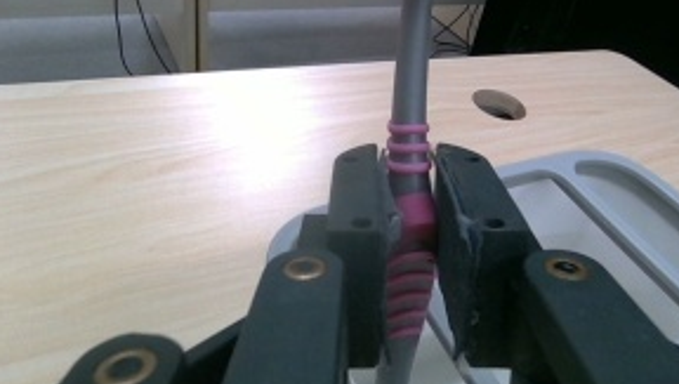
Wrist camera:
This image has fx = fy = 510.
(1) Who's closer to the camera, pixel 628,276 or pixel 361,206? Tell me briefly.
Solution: Going with pixel 361,206.
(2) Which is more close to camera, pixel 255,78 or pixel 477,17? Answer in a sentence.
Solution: I'd say pixel 255,78.
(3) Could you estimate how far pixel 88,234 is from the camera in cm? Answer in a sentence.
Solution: The depth is 27.3 cm.
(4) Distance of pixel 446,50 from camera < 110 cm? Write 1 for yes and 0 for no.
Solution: 0
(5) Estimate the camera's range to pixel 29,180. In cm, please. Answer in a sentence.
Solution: It's about 29.4 cm away.
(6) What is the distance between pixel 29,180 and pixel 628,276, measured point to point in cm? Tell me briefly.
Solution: Approximately 30.1 cm.
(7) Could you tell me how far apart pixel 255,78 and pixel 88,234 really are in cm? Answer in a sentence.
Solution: It's about 19.0 cm.
